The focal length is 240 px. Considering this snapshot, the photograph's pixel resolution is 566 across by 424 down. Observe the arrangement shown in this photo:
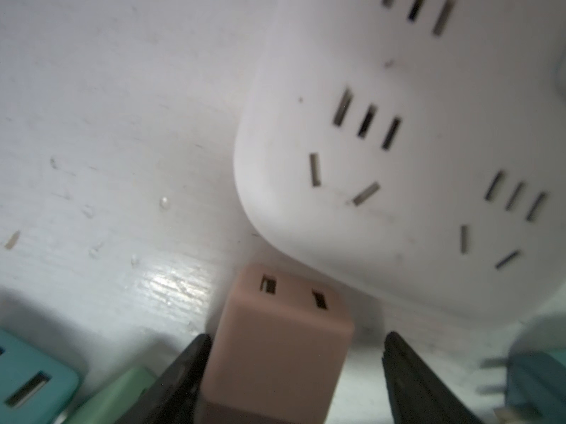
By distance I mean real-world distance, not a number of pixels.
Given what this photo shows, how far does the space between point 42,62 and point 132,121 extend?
0.099ft

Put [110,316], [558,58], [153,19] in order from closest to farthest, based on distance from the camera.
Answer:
1. [558,58]
2. [153,19]
3. [110,316]

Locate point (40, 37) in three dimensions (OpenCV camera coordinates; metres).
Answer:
(-0.075, -0.051, 0.078)

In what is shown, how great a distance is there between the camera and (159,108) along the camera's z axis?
0.082m

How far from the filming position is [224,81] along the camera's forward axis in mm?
79

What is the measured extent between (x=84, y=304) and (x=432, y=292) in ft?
0.399

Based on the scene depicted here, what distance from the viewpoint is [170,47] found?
7.8 cm

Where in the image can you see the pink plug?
[284, 312]

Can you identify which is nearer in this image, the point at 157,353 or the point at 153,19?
the point at 153,19

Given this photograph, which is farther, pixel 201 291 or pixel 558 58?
pixel 201 291

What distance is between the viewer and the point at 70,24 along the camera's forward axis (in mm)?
77

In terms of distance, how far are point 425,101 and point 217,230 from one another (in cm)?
7.5

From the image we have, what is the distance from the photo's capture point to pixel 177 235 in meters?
0.091

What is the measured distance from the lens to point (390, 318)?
9.5 centimetres

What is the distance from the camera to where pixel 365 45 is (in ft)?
0.166

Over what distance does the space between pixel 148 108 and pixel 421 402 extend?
0.115 metres

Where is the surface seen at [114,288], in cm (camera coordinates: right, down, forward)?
(-6.3, 2.7, 9.6)

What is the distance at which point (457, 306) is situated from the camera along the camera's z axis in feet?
0.206
